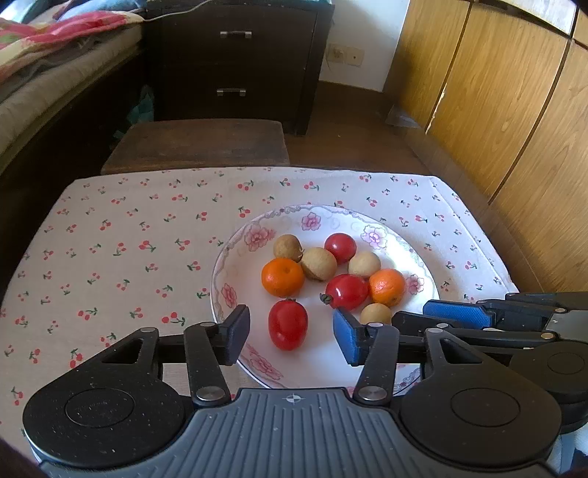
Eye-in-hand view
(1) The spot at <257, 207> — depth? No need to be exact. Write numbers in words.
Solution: Three hundred one millimetres.
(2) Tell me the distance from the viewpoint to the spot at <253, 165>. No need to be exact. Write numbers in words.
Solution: Three hundred forty-seven millimetres.
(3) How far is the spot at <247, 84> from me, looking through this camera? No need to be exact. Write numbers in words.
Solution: Seven hundred thirty-eight millimetres.
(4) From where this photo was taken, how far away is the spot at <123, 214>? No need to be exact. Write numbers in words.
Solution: Two hundred sixty-two millimetres.
